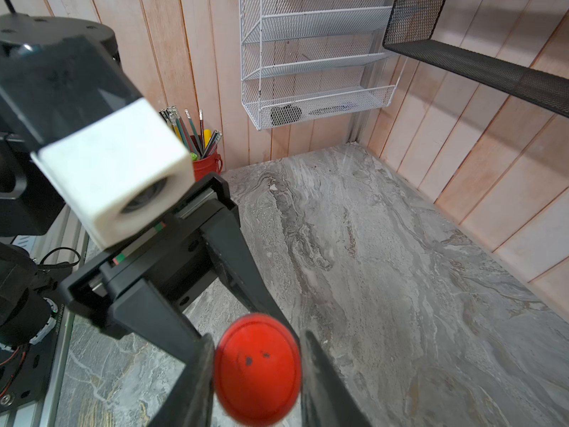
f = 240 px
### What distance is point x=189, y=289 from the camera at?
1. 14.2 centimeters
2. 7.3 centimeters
1. 14.2 centimeters

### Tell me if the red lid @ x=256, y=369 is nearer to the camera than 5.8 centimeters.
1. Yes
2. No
2. No

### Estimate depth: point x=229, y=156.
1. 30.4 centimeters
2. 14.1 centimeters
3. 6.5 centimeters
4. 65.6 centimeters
4. 65.6 centimeters

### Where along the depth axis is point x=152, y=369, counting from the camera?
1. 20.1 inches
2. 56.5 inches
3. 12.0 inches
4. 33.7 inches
3. 12.0 inches

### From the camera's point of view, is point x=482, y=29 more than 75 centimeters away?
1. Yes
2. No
2. No

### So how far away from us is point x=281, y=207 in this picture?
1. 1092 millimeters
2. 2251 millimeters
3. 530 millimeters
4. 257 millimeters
3. 530 millimeters

